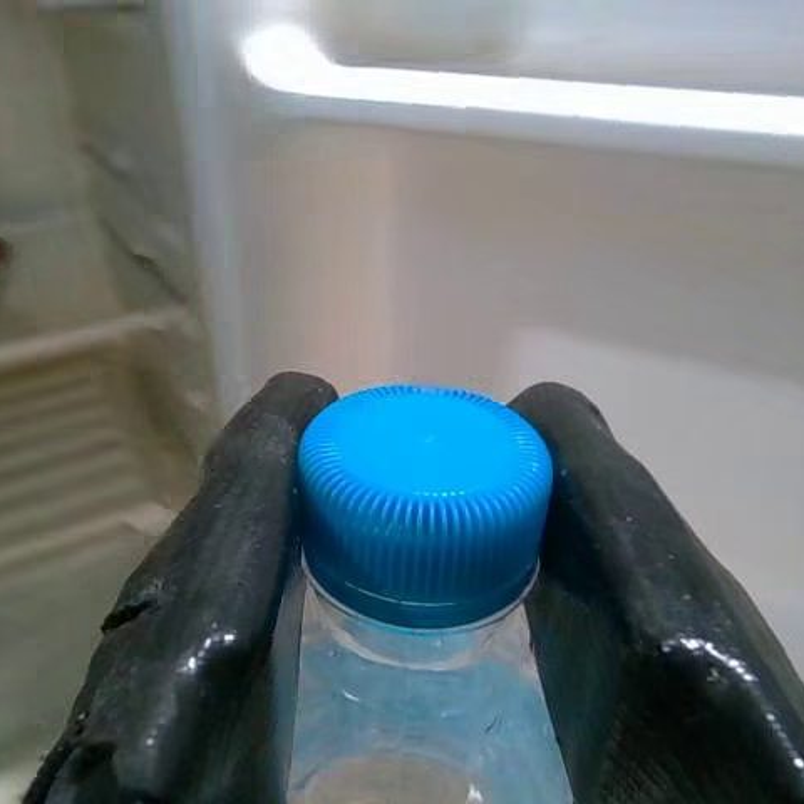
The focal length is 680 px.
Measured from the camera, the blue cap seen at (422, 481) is 7.2 cm away.
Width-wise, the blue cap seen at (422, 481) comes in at 2.6 cm.
